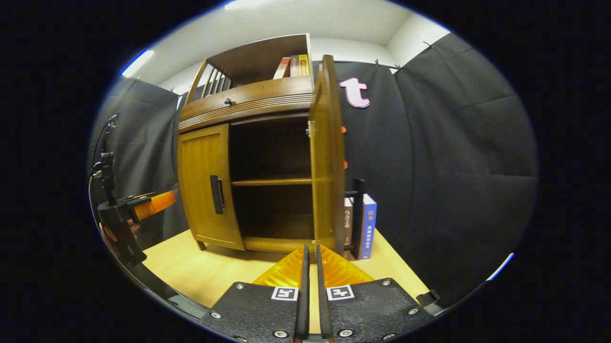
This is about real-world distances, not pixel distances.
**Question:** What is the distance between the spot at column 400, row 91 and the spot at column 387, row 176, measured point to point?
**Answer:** 31.2 inches

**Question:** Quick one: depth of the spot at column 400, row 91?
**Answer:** 33.9 inches

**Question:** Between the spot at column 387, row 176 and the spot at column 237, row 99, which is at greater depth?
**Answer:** the spot at column 387, row 176

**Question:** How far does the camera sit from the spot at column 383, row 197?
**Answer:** 36.7 inches

